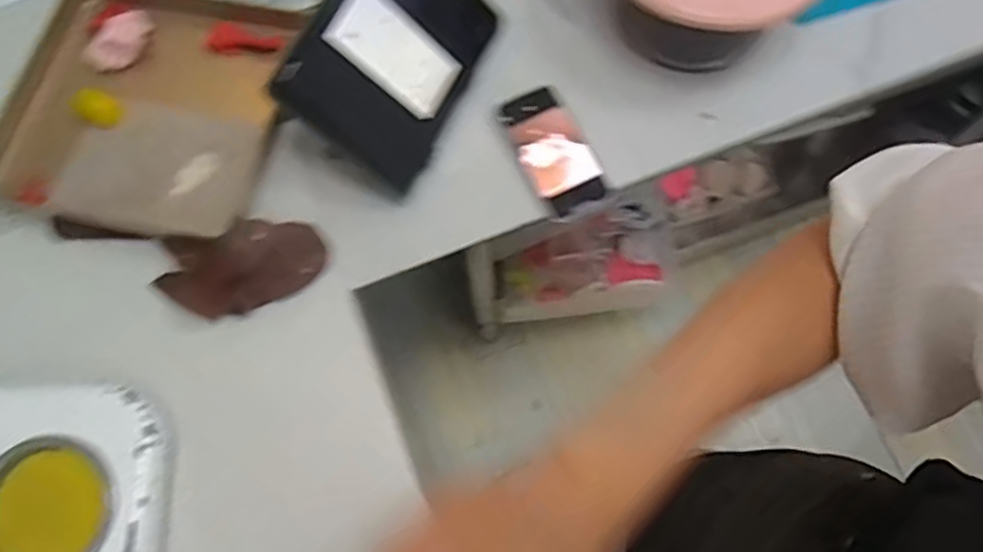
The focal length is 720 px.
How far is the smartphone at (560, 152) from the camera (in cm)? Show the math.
Edges: (519, 95), (585, 208)
Physical size parallel to the image plane ≈ 14.2 cm
Apparent size = √((585 − 519)² + (208 − 95)²) = 131 px
Distance = focal length × physical size / apparent size = 720 × 14.2 / 131 = 78.0 cm
